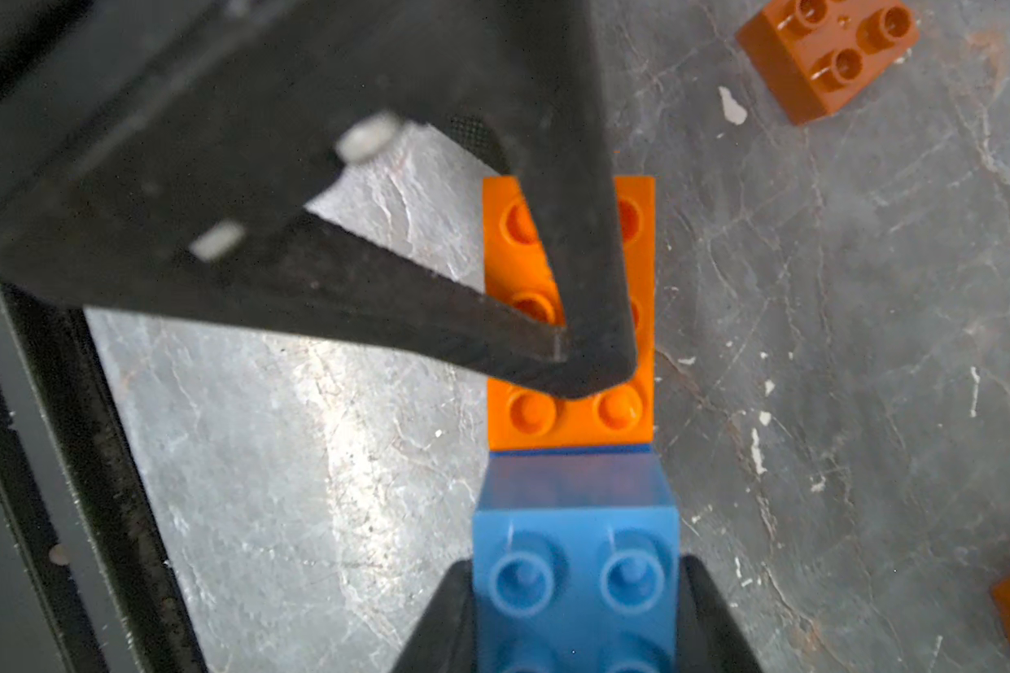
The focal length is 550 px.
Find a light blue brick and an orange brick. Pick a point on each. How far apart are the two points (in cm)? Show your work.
Light blue brick: at (574, 515), depth ≈ 8.3 cm
Orange brick: at (834, 30), depth ≈ 14.3 cm
Offset across the image ≈ 11.6 cm
Depth offset = 14.3 − 8.3 = 6.0 cm
Distance = √(offset across the image² + depth offset²) = √(11.6² + 6.0²) = 13.1 cm
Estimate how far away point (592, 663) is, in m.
0.083
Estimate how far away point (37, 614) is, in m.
0.151
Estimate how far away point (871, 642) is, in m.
0.180
